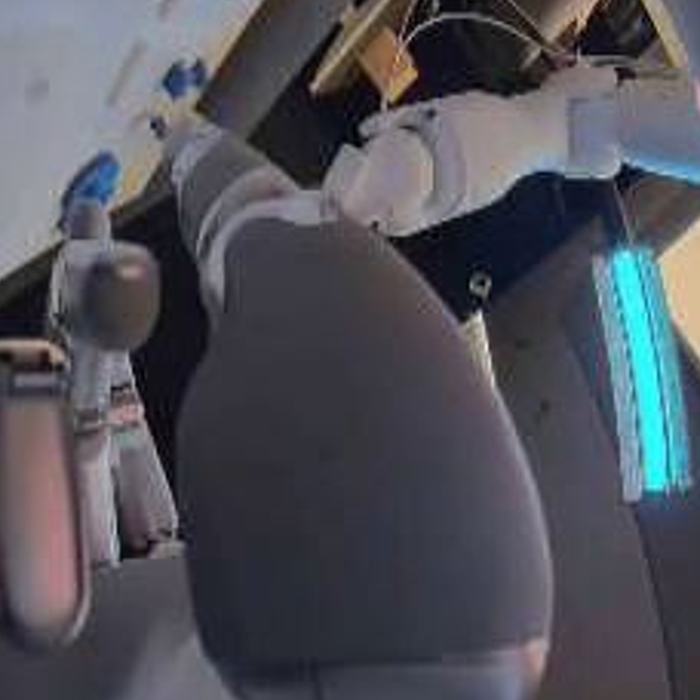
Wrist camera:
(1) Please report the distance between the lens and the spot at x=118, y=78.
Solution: 227 mm
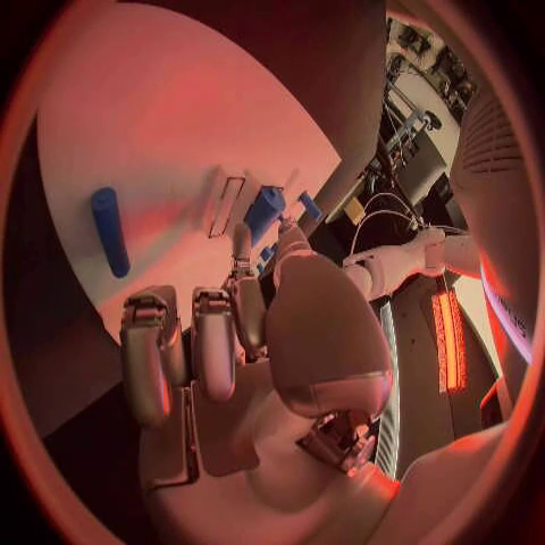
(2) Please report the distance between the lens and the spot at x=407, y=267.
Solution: 326 mm
